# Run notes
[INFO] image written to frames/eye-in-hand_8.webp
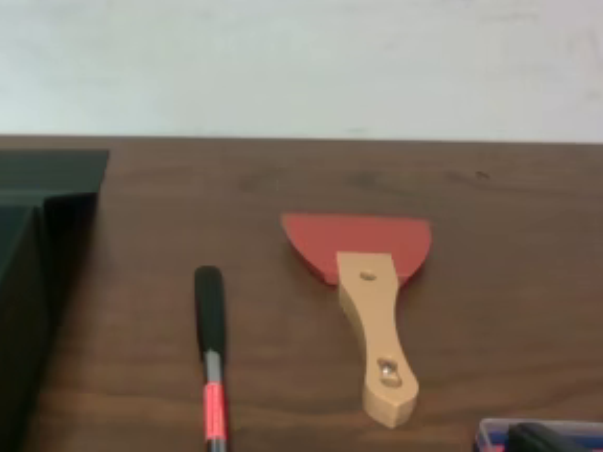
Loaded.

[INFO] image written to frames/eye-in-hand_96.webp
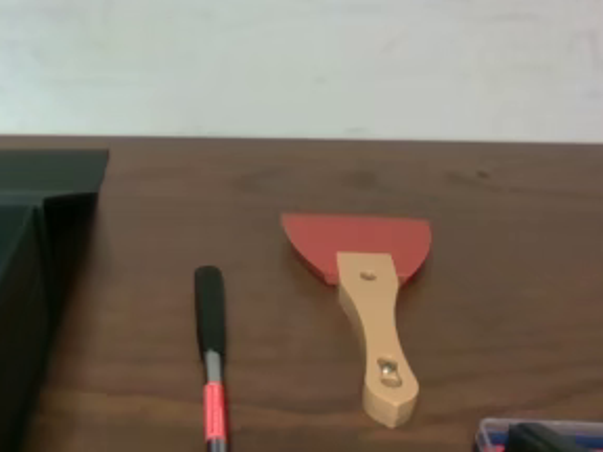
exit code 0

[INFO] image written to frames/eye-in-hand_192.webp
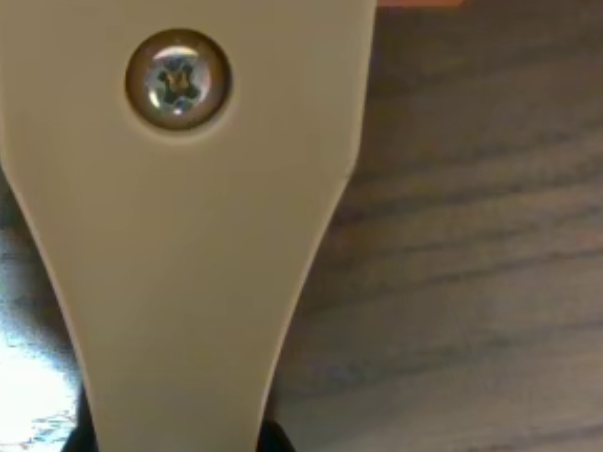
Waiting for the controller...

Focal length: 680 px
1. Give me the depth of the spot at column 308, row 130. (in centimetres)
6.5
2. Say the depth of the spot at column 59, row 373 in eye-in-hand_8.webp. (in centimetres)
33.4
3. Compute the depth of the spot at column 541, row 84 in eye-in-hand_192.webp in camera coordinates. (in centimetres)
8.5
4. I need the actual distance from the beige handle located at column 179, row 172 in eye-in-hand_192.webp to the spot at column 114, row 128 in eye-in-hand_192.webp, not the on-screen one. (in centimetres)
0.7
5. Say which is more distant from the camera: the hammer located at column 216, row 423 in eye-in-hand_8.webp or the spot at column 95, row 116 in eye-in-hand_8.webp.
spot at column 95, row 116 in eye-in-hand_8.webp
